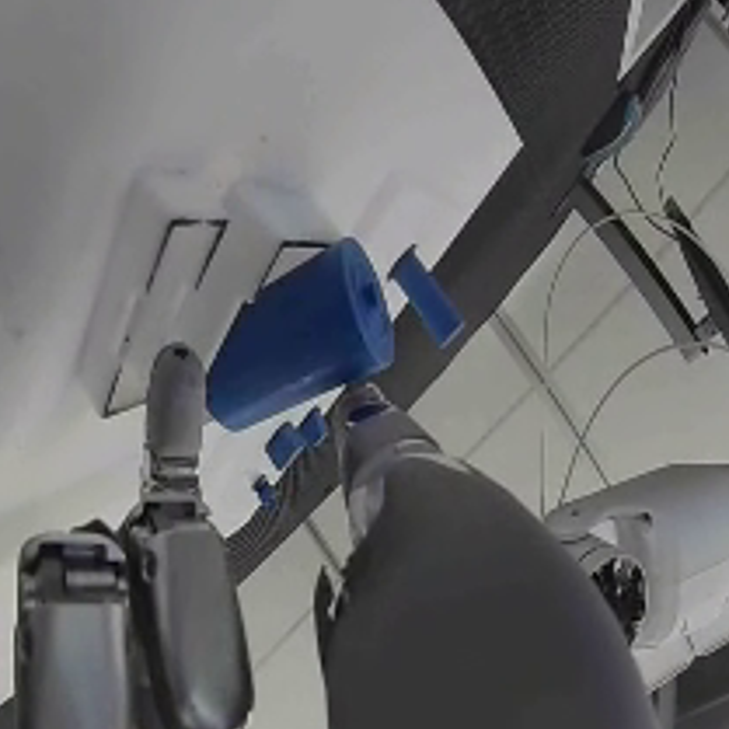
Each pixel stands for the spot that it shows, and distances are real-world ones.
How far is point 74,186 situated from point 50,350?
0.123 ft

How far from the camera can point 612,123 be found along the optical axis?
0.545m

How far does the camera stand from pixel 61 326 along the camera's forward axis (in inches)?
3.80

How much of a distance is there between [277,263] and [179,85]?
49 mm

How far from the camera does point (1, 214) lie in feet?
0.222

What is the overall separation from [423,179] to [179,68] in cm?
15.3

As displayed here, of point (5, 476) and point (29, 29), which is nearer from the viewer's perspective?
point (29, 29)

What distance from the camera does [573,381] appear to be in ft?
4.564

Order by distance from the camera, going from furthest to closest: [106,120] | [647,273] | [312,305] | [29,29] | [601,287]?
[601,287], [647,273], [312,305], [106,120], [29,29]

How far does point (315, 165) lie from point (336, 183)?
0.054ft

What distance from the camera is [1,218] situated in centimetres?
6.8

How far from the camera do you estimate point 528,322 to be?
1.391 meters

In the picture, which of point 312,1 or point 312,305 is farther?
point 312,305

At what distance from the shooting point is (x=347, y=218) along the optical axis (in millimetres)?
184

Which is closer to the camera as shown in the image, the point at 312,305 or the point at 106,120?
the point at 106,120

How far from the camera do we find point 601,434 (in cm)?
138.9

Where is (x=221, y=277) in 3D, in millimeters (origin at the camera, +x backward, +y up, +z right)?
(-121, 19, -37)

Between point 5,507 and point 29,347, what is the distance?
0.058m

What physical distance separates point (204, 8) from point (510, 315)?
138.7 centimetres

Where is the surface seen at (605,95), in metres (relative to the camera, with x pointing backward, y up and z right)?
(-0.461, 0.234, 0.260)

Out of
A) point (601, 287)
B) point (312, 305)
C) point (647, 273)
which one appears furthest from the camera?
point (601, 287)

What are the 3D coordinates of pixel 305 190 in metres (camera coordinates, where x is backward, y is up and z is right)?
(-0.149, 0.045, -0.018)

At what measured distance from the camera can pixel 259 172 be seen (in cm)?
12.5
